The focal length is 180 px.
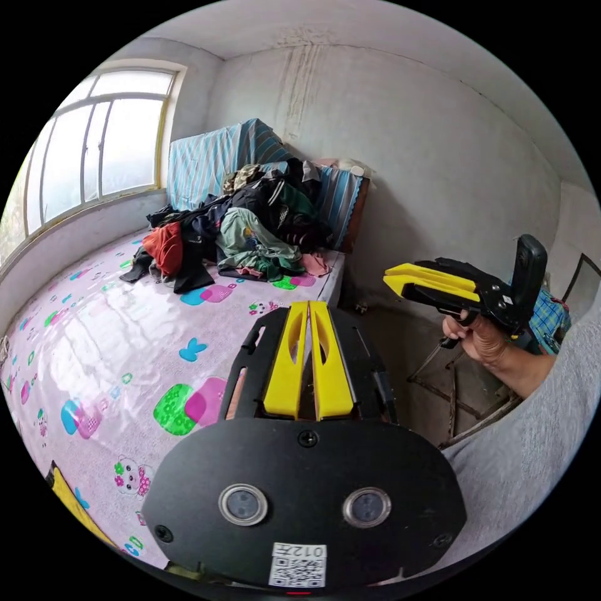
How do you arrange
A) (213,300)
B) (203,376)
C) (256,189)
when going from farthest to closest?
1. (256,189)
2. (213,300)
3. (203,376)

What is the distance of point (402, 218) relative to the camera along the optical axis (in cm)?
142.8

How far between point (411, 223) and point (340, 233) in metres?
0.884

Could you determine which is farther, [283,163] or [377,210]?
[377,210]

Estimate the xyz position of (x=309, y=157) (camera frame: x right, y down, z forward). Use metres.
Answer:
(0.063, -1.466, 1.381)

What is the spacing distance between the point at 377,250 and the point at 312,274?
1.138 metres

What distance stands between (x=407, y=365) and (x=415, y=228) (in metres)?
1.347

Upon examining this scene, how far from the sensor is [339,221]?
1130 mm

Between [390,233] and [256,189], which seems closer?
[256,189]

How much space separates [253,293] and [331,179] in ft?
3.098

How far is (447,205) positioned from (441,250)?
0.466 meters

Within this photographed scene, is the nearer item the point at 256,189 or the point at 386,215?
the point at 256,189

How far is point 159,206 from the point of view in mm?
1403

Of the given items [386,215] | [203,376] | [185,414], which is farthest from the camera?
[386,215]

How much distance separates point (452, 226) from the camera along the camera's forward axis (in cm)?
126.2

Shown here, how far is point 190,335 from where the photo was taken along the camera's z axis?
47.1cm

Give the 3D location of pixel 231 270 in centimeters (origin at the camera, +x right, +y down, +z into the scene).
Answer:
(-34.3, -16.7, 79.1)

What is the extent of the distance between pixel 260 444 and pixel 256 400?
2.1cm

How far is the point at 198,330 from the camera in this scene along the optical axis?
496 millimetres

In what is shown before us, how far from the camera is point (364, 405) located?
62mm

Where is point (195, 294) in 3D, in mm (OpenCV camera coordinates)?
(-437, -46, 638)

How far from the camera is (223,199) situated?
3.098 feet

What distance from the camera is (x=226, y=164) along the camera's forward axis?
1038 millimetres
